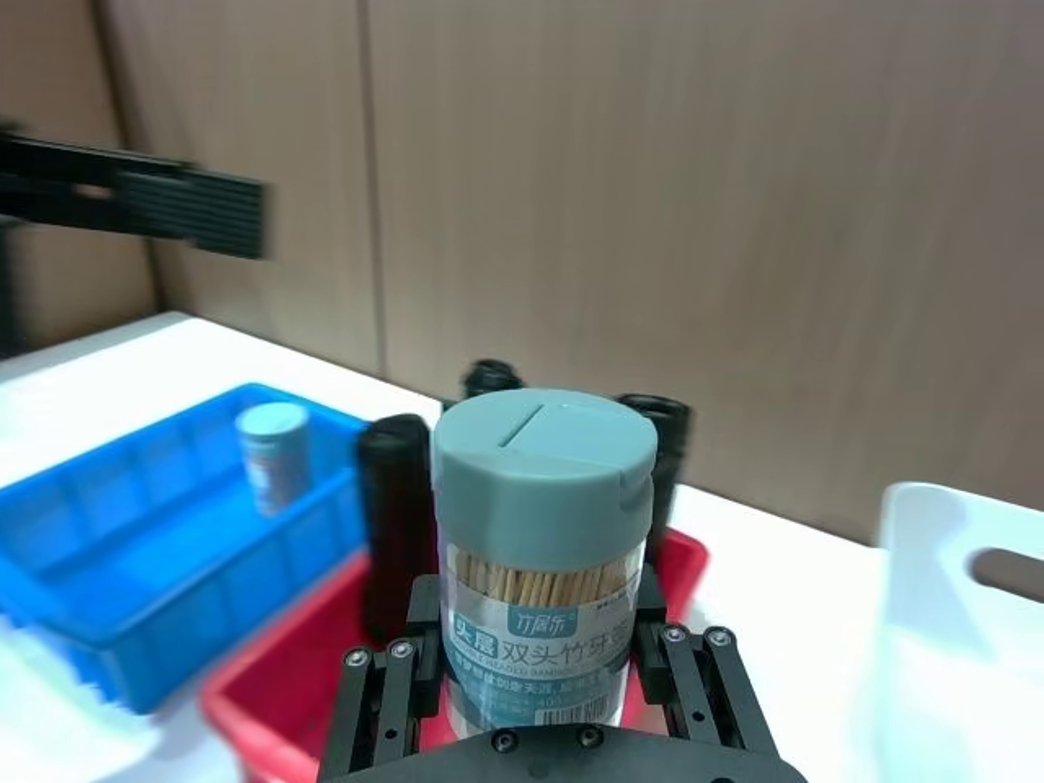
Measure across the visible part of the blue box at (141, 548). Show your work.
Physical span ≈ 24.1 cm
Endpoints: (35, 631), (323, 407)
Apparent span = sqrt((323 - 35)^2 + (631 - 407)^2) = 365 px
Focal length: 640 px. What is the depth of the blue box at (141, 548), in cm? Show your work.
Depth = focal length * physical span / apparent span = 640 * 24.1 / 365 = 42.3 cm
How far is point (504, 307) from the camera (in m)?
0.600
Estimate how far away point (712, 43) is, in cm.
43.0
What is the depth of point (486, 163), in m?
0.552
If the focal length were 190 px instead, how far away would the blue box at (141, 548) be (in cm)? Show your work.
Depth = focal length * physical span / apparent span = 190 * 24.1 / 365 = 12.5 cm
